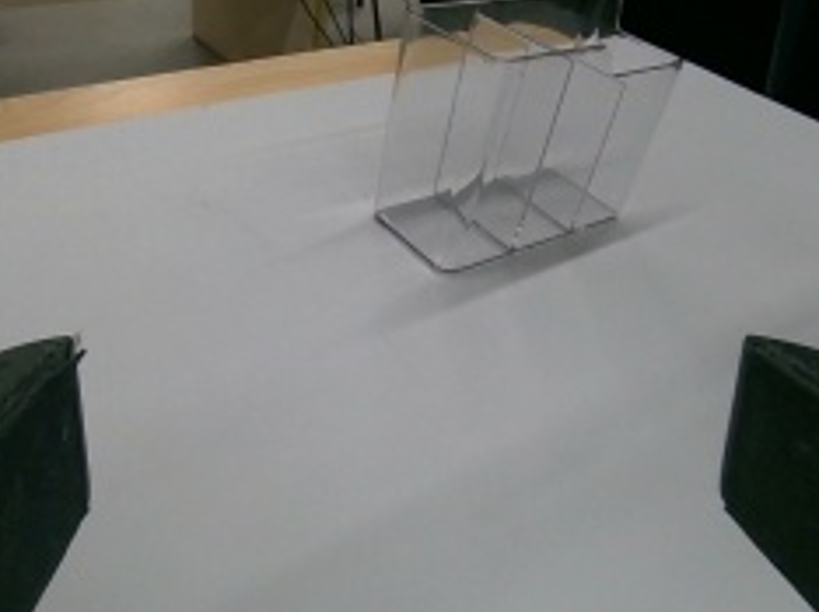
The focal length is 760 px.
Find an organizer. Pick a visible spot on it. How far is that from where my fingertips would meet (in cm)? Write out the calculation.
Where the fingertips would meet: at (390, 378), depth ≈ 11.4 cm
Organizer: at (523, 127), depth ≈ 30.9 cm
Ahead = object depth - fingertip depth = 30.9 - 11.4 = 19.5 cm
Right of the fingertips ≈ 7.1 cm
Down from the fingertips ≈ -8.9 cm
Distance = √(ahead² + right² + down²) = √(19.5² + 7.1² + (-8.9)²) = 22.6 cm
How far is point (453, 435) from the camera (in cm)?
27.2
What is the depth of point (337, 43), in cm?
169.0
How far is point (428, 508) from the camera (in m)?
0.246
